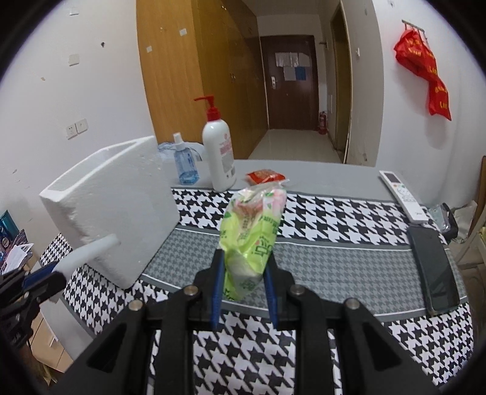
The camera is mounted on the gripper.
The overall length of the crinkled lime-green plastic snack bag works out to 0.088m.
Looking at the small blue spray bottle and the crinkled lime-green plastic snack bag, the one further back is the small blue spray bottle.
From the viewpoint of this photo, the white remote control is 0.283m away.
